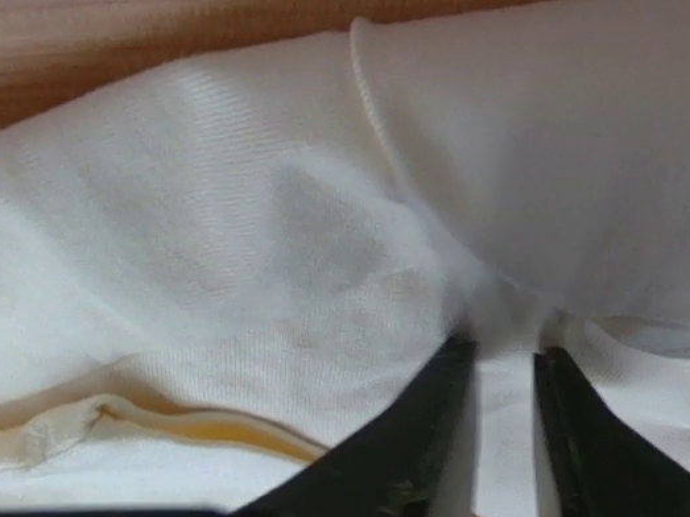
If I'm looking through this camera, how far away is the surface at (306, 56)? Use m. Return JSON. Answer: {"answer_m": 0.110}
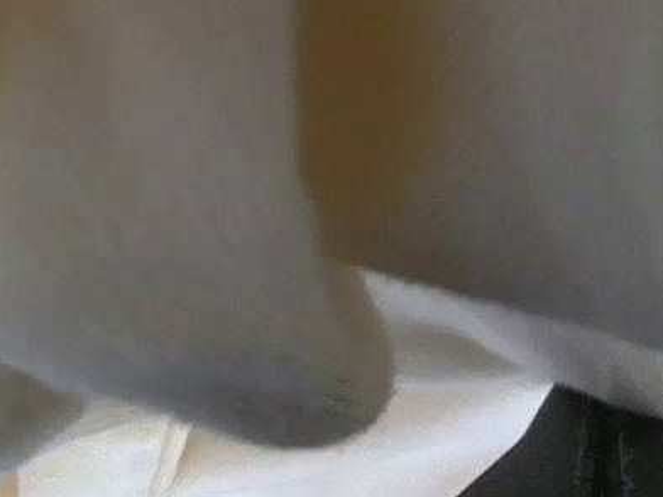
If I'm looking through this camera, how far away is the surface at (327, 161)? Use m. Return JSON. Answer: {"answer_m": 0.108}
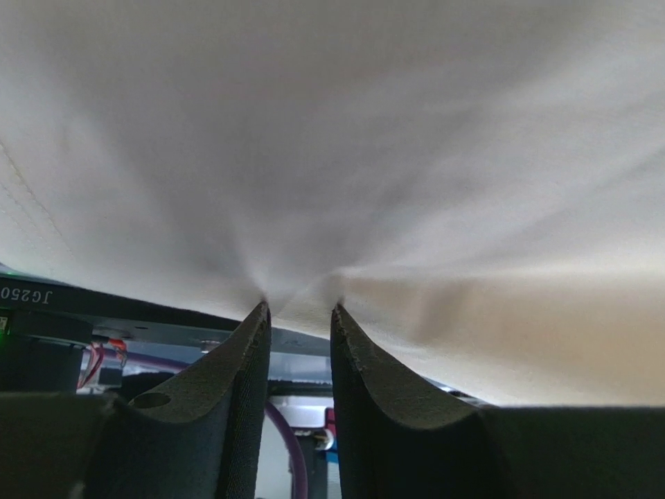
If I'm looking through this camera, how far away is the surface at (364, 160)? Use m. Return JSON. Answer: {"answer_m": 0.091}
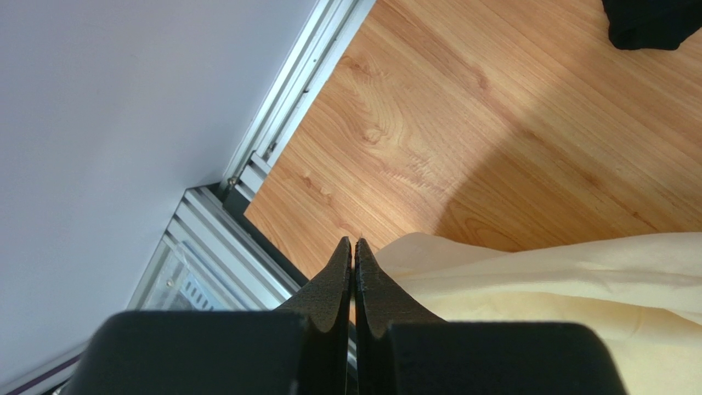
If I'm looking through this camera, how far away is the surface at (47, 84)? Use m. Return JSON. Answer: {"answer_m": 0.230}
